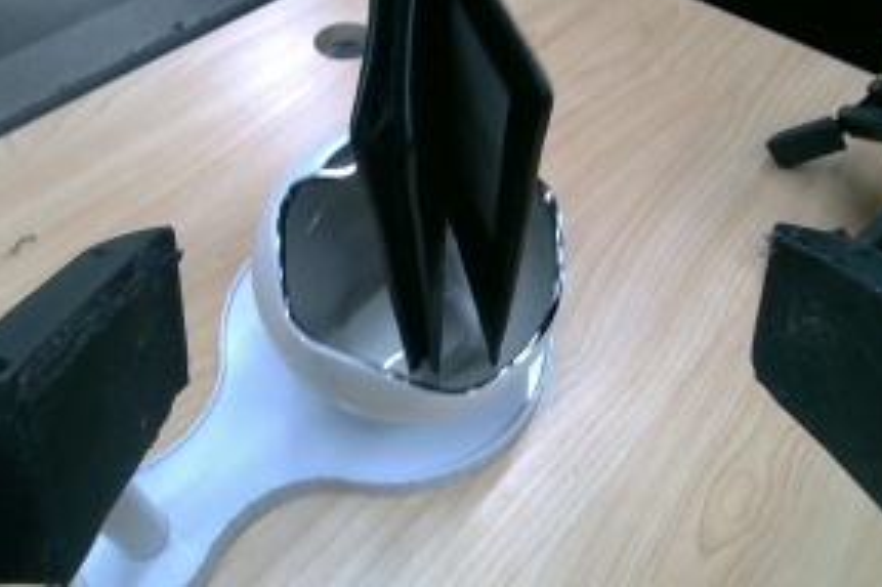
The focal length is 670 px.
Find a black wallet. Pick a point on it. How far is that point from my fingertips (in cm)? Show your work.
Where the fingertips would meet: at (453, 262), depth ≈ 11.4 cm
Black wallet: at (453, 99), depth ≈ 22.4 cm
Ahead = object depth − fingertip depth = 22.4 − 11.4 = 11.0 cm
Right of the fingertips ≈ 0.9 cm
Down from the fingertips ≈ -4.7 cm
Total distance = √(ahead² + right² + down²) = √(11.0² + 0.9² + (-4.7)²) = 12.0 cm
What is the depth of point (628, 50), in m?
0.514
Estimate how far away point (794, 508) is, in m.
0.294
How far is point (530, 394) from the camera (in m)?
0.316
